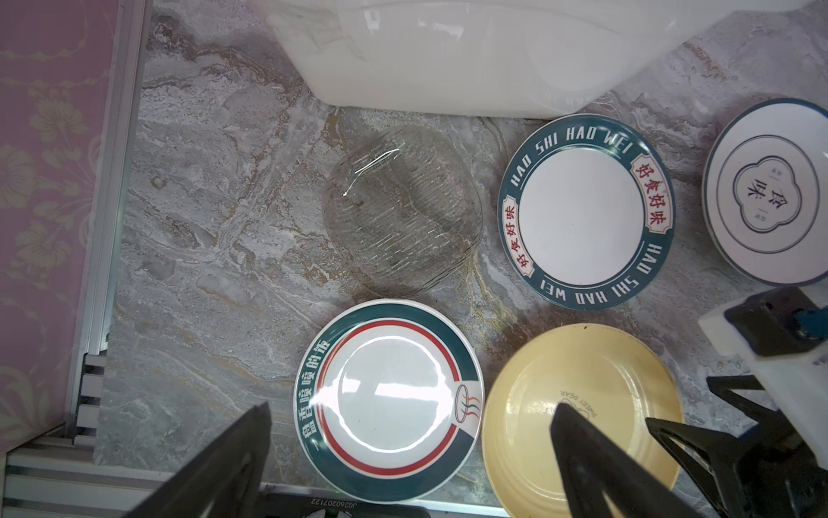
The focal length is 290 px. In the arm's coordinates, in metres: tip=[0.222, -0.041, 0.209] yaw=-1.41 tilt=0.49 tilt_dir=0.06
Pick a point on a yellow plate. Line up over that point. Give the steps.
Yellow plate: at (588, 365)
Going straight down, the gripper lands at: (397, 314)
Offset right in the image: about 0.200 m
Offset up in the image: about -0.055 m
Image right, in the arm's axes = (cos(yaw), sin(yaw)) = (cos(-1.41), sin(-1.41)) = (0.160, -0.987)
Image up, in the arm's axes = (-sin(yaw), cos(yaw)) = (0.987, 0.160)
Move = offset right * image right + offset up * image up = 0.200 * (0.160, -0.987) + (-0.055) * (0.987, 0.160) = (-0.022, -0.206) m
Goal = tip + move = (0.222, -0.041) + (-0.022, -0.206) = (0.200, -0.247) m
Distance to move = sqrt((-0.022)^2 + (-0.206)^2) = 0.207 m
Lined up before moving (within 0.02 m)? 0.207 >= 0.02, so no
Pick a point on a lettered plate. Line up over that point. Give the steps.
Lettered plate: at (584, 202)
Going straight down, the gripper lands at: (397, 314)
Offset right in the image: about 0.194 m
Offset up in the image: about 0.104 m
Image right, in the arm's axes = (cos(yaw), sin(yaw)) = (cos(-1.41), sin(-1.41)) = (0.160, -0.987)
Image up, in the arm's axes = (-sin(yaw), cos(yaw)) = (0.987, 0.160)
Move = offset right * image right + offset up * image up = 0.194 * (0.160, -0.987) + 0.104 * (0.987, 0.160) = (0.134, -0.175) m
Goal = tip + move = (0.222, -0.041) + (0.134, -0.175) = (0.356, -0.216) m
Distance to move = sqrt(0.134^2 + (-0.175)^2) = 0.220 m
Lined up before moving (within 0.02 m)? 0.220 >= 0.02, so no
